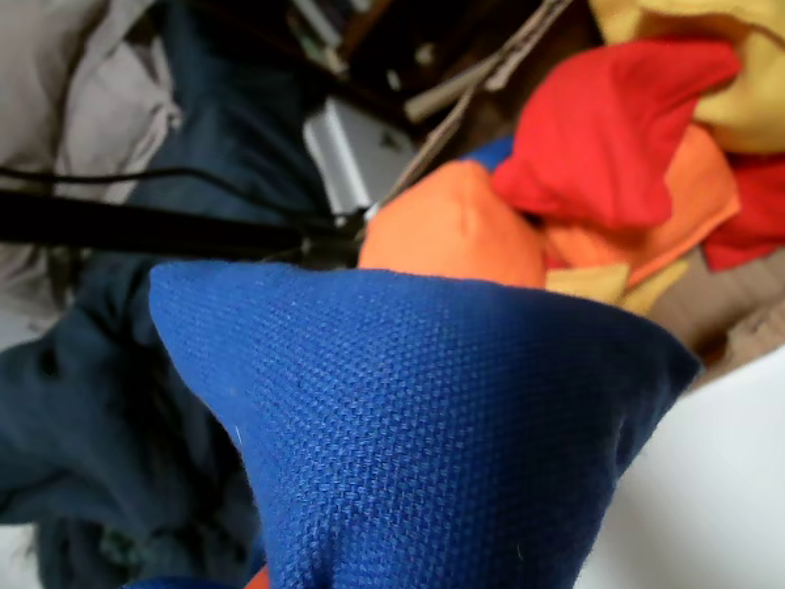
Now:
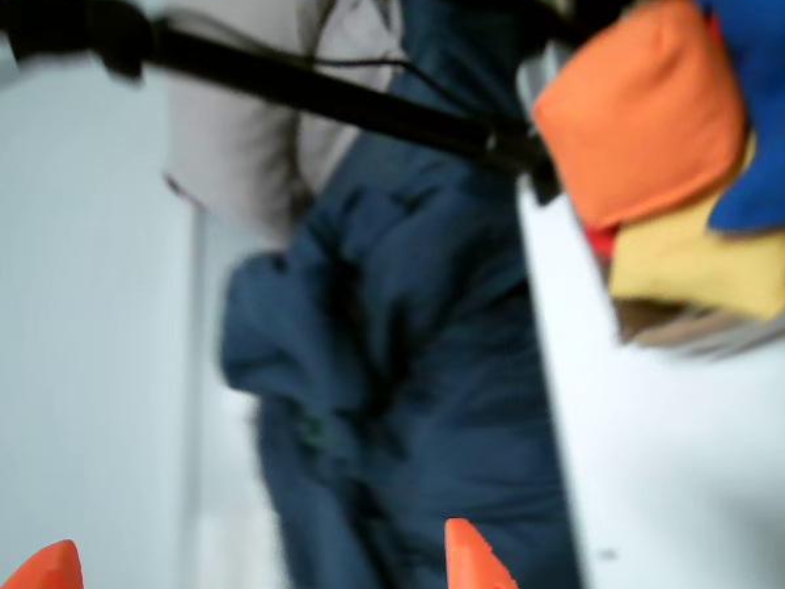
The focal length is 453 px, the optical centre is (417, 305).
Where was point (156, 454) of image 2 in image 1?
out of view
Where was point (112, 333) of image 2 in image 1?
out of view
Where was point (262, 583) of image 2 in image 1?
out of view
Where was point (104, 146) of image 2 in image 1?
out of view
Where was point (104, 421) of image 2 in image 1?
out of view
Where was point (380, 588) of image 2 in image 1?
out of view
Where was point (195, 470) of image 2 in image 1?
out of view
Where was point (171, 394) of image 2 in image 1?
out of view
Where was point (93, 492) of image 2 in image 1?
out of view
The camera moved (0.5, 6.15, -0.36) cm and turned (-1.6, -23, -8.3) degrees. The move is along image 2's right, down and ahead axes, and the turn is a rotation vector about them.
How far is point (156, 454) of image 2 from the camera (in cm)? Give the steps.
In image 1: out of view, so can't triangulate
Estimated depth ≈ 100.6 cm
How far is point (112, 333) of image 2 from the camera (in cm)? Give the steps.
In image 1: out of view, so can't triangulate
Estimated depth ≈ 101.8 cm
